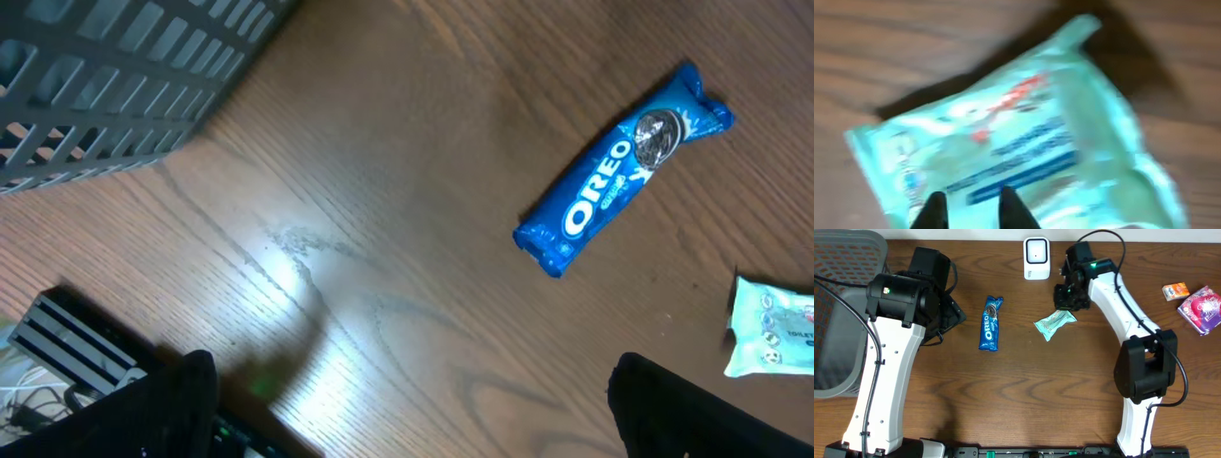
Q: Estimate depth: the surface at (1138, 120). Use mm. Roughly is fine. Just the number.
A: 174
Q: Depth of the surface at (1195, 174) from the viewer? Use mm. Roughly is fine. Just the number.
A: 181
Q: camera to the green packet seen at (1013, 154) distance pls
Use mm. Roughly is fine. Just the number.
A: 162
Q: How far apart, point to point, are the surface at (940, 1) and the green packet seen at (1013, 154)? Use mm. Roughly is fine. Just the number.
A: 73
